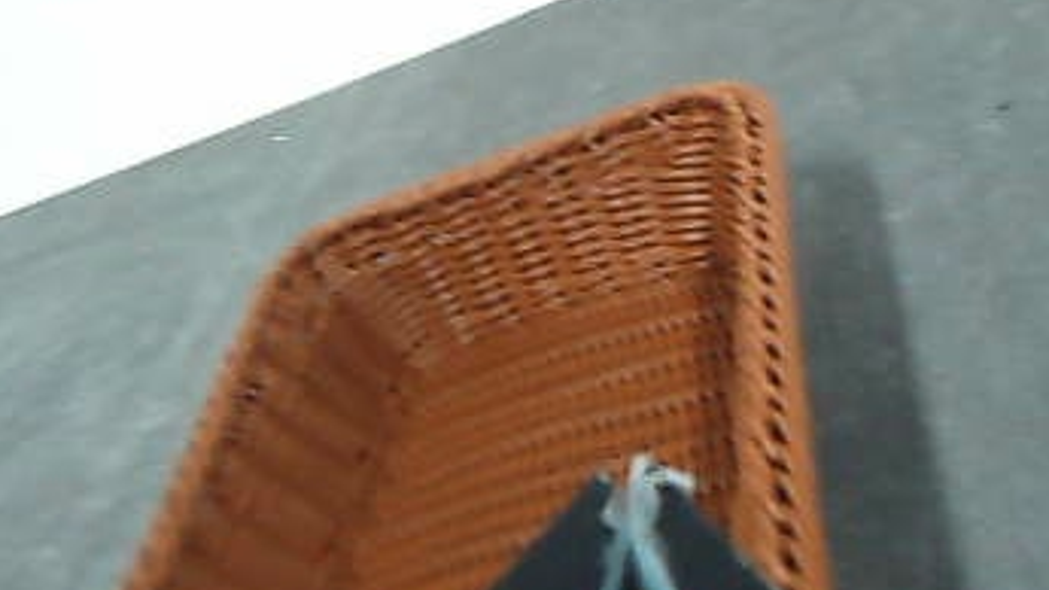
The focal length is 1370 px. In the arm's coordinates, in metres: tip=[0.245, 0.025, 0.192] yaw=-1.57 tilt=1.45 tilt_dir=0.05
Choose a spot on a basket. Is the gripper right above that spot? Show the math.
Basket: pixel (466, 399)
Spot straight below the gripper: below the picture
Gap right in the picture: about -0.128 m
Gap up in the picture: about 0.288 m
Picture right, in the arm's axes = (cos(yaw), sin(yaw)) = (cos(-1.57), sin(-1.57)) = (0.001, -1.000)
Picture up, in the arm's axes = (-sin(yaw), cos(yaw)) = (1.000, 0.001)
Move = gap right * picture right + gap up * picture up = -0.128 * (0.001, -1.000) + 0.288 * (1.000, 0.001) = (0.288, 0.128) m
Target = tip + move = (0.245, 0.025) + (0.288, 0.128) = (0.533, 0.153) m
Distance to move = sqrt(0.288^2 + 0.128^2) = 0.315 m
Lined up (within 0.02 m)? 0.315 >= 0.02, so no
